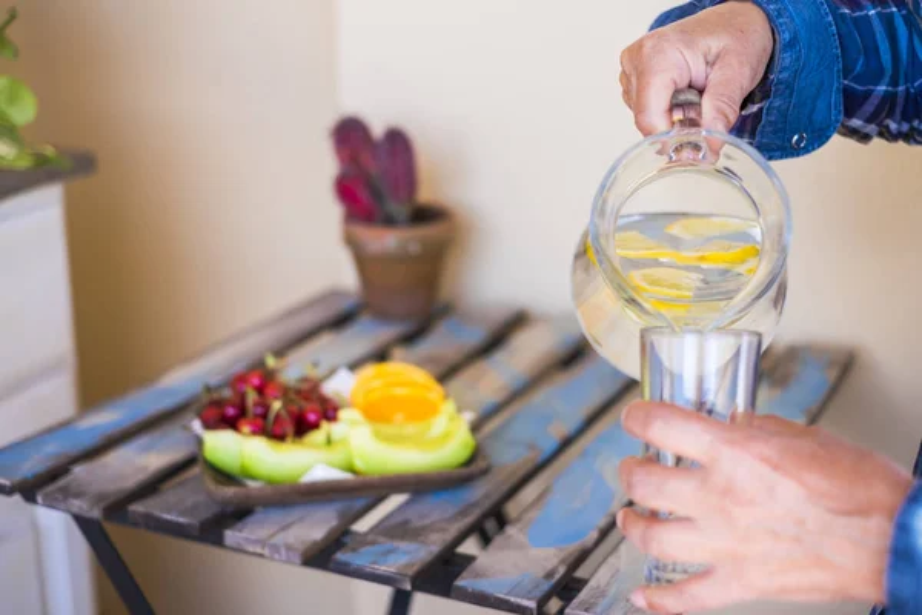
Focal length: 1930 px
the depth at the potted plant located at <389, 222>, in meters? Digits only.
1.936
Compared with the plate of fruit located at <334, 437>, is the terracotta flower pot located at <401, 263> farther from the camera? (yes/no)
Yes.
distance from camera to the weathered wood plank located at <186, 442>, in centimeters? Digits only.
163.8
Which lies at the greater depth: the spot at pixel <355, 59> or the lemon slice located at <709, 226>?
spot at pixel <355, 59>
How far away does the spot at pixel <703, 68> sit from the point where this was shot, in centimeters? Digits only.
136.3
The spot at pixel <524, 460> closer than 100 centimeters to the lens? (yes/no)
No.
